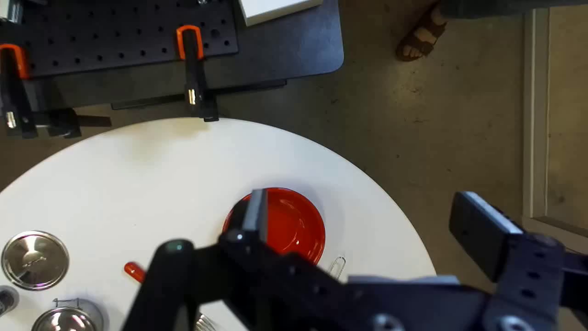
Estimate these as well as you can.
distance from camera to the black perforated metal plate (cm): 40
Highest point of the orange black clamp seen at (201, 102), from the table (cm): 15
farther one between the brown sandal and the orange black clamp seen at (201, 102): brown sandal
